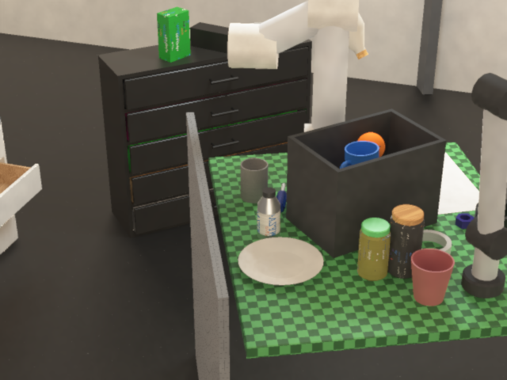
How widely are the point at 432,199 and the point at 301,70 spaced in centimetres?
136.1

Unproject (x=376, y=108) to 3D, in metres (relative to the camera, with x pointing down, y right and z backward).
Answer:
(-0.390, 0.591, -4.423)

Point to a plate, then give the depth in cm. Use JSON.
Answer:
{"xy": [280, 260], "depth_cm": 205.5}

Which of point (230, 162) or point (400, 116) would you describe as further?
point (230, 162)

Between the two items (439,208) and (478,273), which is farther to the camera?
(439,208)

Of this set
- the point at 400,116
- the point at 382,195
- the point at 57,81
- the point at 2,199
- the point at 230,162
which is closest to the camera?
the point at 382,195

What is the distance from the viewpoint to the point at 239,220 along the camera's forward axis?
2213mm

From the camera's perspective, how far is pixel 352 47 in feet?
8.11

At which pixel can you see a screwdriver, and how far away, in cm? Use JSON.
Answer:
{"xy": [282, 197], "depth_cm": 225.8}

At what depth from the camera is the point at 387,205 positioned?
208.5 cm

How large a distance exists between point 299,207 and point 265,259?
16.5cm

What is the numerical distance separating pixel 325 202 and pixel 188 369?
973 millimetres

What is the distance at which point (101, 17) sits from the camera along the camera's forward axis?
5.07 metres

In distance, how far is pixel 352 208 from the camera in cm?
203.0

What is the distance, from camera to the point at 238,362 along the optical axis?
280.5cm

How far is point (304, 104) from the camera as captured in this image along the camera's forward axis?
348.7cm

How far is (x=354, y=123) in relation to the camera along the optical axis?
7.170 feet

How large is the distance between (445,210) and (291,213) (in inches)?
15.08

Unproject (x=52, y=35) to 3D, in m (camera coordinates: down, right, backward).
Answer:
(-0.879, -1.140, -5.232)
